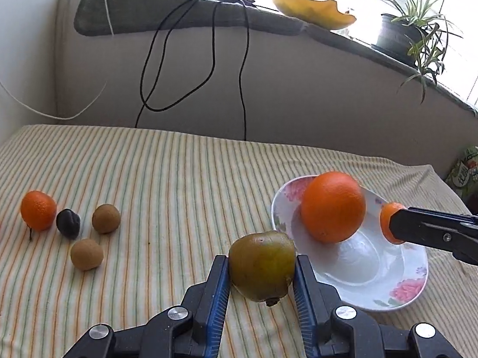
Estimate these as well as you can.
### If the big orange near (332,206) were laid flat and centered on top of the greenish-brown fruit near (261,259), would it overhang the edges?
Yes.

### Adding atmospheric haze in post, where far objects fade toward gray, which of the big orange near (332,206) or the greenish-brown fruit near (261,259) would keep more of its original color?
The greenish-brown fruit.

### Would a computed width ratio of the big orange near (332,206) over the greenish-brown fruit near (261,259) above one be a mistake?
No.

